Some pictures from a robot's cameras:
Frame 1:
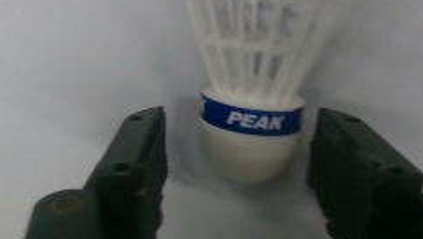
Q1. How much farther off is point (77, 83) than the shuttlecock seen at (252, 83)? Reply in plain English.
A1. How much farther point (77, 83) is than the shuttlecock seen at (252, 83) from the camera: 2.7 cm.

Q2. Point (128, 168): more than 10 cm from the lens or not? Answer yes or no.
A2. no

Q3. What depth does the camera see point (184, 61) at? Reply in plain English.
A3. The distance from the camera to point (184, 61) is 11.1 cm.

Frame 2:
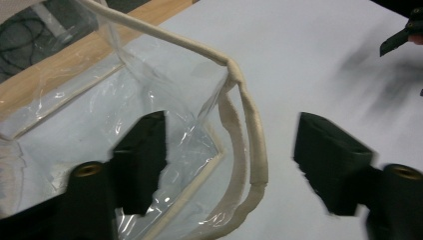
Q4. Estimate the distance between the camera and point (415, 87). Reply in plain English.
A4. The distance between the lens and point (415, 87) is 37.5 cm.

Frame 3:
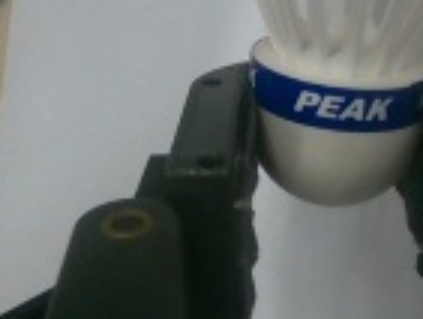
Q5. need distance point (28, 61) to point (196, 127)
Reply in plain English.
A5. The distance of point (28, 61) from point (196, 127) is about 10.4 cm.

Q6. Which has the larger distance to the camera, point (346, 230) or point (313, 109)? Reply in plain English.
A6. Between point (346, 230) and point (313, 109), the greater distance from the camera belongs to point (346, 230).

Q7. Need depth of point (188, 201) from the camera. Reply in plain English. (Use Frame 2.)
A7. Point (188, 201) appears at a camera distance of 27.5 cm.

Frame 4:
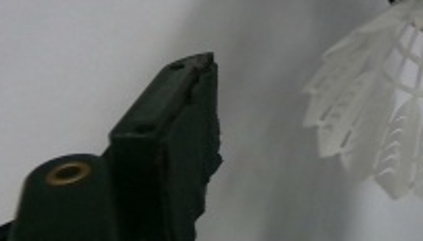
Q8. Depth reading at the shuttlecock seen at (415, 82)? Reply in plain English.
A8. From the lens, the shuttlecock seen at (415, 82) is about 12.3 cm away.

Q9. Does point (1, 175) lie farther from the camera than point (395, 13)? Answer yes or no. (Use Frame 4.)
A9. yes

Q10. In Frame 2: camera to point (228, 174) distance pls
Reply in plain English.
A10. The range from the camera to point (228, 174) is 29.3 cm.

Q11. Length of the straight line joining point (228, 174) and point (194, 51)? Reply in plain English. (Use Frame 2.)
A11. The real-world distance between point (228, 174) and point (194, 51) is approximately 19.7 cm.

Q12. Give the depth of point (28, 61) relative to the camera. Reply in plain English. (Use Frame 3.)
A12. The image puts point (28, 61) at a depth of 17.1 cm.

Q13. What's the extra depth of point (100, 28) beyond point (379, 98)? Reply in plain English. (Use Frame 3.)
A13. How much farther point (100, 28) is than point (379, 98) from the camera: 9.8 cm.

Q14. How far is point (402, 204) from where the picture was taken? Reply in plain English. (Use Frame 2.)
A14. In camera coordinates, point (402, 204) has a depth of 5.5 cm.

